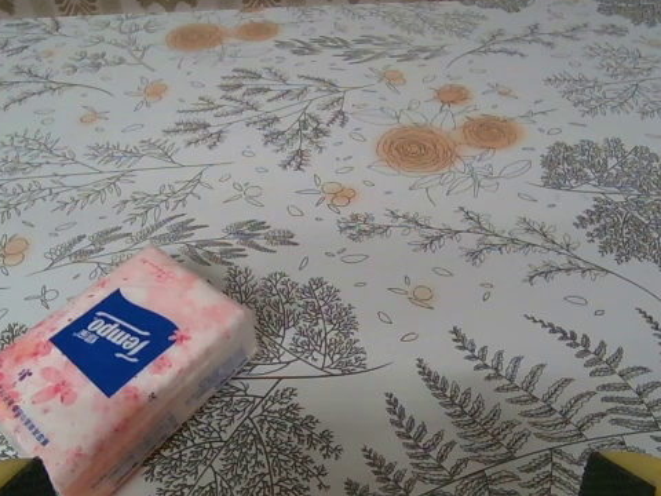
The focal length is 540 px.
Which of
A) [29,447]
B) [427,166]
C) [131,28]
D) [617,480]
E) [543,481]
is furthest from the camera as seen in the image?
[131,28]

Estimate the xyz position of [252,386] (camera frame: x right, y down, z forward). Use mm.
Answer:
(-27, 48, 184)

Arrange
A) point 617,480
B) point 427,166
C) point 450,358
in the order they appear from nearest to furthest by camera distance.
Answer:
point 617,480
point 450,358
point 427,166

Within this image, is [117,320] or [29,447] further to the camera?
[117,320]

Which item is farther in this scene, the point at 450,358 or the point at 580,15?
the point at 580,15

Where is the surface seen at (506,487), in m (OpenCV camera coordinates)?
(0.053, 0.073, 0.161)

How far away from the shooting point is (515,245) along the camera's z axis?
9.06 inches

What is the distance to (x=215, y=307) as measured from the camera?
0.565 ft

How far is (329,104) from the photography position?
1.001ft

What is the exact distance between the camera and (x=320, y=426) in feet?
0.570

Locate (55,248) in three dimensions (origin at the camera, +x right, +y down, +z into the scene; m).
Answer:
(-0.119, 0.000, 0.229)

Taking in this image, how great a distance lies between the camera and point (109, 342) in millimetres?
162

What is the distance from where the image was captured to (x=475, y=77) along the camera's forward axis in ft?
1.062

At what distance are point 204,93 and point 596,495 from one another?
0.286m

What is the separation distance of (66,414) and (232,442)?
0.169 feet

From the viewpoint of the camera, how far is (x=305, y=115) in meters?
0.298

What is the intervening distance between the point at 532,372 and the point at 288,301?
0.092m

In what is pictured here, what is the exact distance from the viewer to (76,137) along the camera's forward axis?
285mm

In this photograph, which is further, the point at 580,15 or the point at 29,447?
the point at 580,15

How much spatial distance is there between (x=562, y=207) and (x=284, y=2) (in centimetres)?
28.3

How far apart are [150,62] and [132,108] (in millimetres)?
51

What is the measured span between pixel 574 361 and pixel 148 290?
0.151m

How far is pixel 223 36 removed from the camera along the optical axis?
362mm
